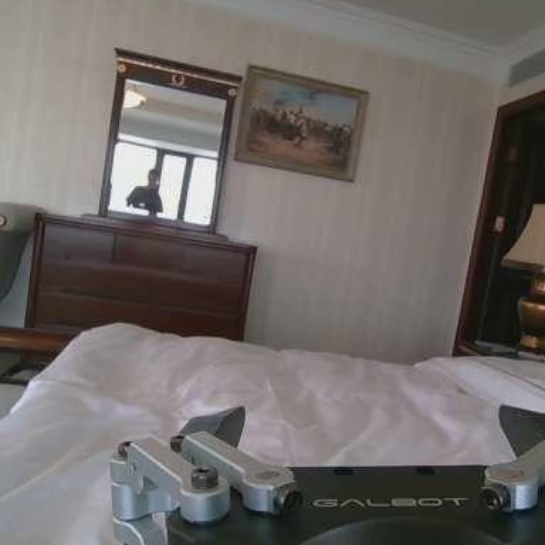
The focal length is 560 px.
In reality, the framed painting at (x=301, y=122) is 79 cm wide.
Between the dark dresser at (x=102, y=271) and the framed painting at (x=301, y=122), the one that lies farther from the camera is the framed painting.
